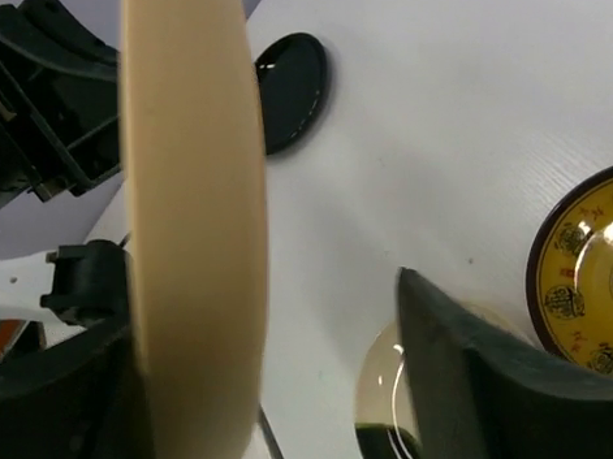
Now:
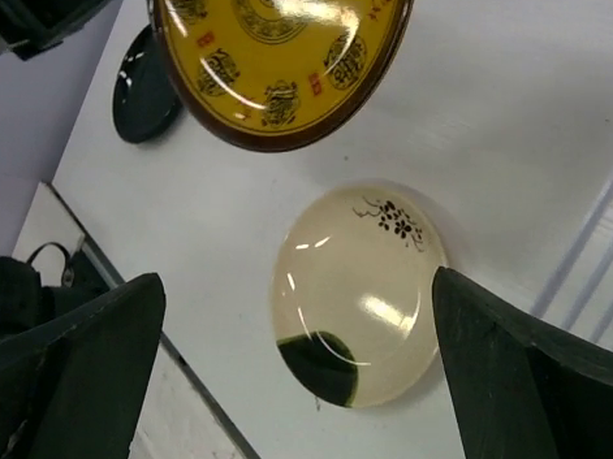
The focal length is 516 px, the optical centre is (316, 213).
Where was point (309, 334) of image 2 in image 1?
[387, 426]
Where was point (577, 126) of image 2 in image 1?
out of view
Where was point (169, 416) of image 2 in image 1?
hidden
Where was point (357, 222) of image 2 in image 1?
hidden
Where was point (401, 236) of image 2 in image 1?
hidden
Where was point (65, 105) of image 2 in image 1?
hidden
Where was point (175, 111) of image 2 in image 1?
[295, 136]
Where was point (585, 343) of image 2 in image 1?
on the gripper
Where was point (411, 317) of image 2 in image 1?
out of view
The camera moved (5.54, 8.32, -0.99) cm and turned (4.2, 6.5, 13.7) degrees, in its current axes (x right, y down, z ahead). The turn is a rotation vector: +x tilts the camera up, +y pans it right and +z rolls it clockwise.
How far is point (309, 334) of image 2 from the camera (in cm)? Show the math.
In image 1: (387, 426)
Lens distortion: small
Without the rotation = (387, 426) rotated by (-4.2, -6.5, -13.7) degrees = (384, 451)
Disparity in y = 451 - 334 = 117 px
Pixels from centre = 451 - 213 = 238 px
Depth = (focal length * move down - pixels from centre * move ahead) / disparity = (516 * 8.32 - 238 * (-0.99)) / 117 = (4293.12 - (-235.62)) / 117 = 4528.74 / 117 = 38.7 cm
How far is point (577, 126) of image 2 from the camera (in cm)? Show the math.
In image 1: out of view, so can't triangulate
Depth by eye ~ 29.1 cm
